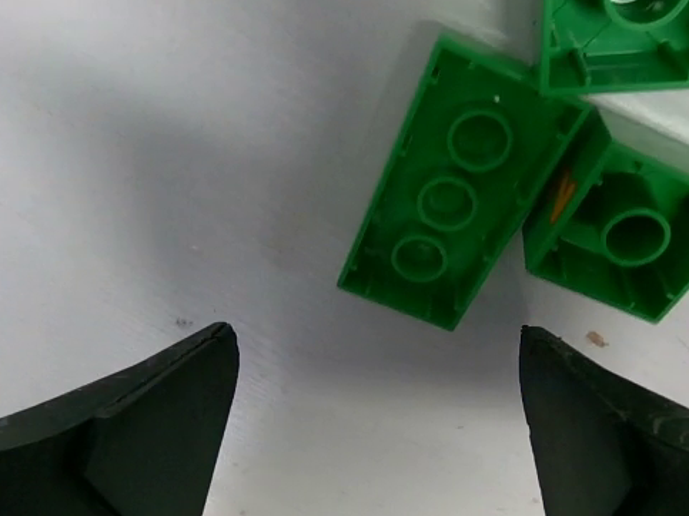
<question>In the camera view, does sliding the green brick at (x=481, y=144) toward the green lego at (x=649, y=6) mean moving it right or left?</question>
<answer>right</answer>
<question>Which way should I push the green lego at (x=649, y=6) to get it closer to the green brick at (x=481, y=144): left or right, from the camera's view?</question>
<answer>left</answer>
